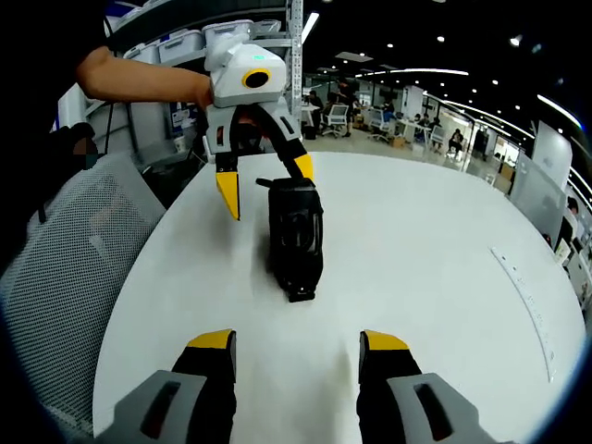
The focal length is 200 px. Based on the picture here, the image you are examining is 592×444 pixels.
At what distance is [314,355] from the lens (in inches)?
5.26

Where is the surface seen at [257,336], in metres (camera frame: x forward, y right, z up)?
(0.146, -0.035, -0.084)

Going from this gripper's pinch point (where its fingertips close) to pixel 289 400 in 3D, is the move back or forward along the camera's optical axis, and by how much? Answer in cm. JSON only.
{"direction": "back", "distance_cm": 2.0}

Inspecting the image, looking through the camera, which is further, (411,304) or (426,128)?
(426,128)

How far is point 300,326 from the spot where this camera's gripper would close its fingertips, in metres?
0.032

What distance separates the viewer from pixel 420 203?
31.8cm

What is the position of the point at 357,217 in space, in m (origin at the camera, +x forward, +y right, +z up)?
(0.277, 0.085, 0.027)

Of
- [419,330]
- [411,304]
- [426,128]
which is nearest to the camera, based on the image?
[419,330]

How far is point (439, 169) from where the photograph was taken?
1.696ft

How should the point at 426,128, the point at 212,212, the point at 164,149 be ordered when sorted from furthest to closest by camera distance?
the point at 426,128
the point at 164,149
the point at 212,212

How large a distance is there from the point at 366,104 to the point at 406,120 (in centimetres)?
142.8

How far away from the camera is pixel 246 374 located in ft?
0.395

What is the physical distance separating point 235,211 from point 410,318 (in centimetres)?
19.7

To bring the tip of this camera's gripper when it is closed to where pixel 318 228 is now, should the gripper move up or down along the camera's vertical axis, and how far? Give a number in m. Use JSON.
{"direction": "up", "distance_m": 0.069}

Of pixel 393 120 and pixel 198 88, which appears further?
pixel 393 120

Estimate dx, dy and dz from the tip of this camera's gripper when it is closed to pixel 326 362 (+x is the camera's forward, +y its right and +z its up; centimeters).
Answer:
(0.4, 1.8, -3.6)

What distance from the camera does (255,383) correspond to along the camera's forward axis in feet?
0.376

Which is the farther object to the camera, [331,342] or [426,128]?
[426,128]

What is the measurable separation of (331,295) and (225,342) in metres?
0.116

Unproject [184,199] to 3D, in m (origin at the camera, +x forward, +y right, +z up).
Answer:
(0.335, -0.225, 0.073)

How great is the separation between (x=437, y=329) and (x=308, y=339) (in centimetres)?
12.7

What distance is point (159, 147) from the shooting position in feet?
4.241

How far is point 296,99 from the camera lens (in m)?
0.845

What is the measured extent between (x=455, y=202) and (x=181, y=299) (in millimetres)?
523

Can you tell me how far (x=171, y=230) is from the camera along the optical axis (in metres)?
0.258

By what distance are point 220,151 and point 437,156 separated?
16.301 feet

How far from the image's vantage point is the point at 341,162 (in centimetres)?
48.0
